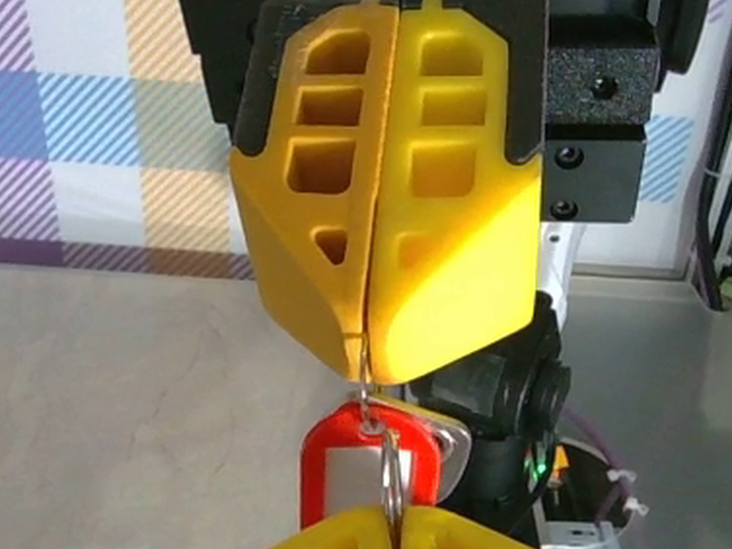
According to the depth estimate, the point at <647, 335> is 26.5 inches from the camera.
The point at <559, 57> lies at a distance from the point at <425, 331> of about 3.0 inches.
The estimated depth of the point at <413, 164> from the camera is 4.7 inches.
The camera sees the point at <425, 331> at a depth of 4.4 inches.
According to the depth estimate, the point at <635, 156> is 6.6 inches from the camera.
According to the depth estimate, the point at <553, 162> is 6.7 inches from the camera.
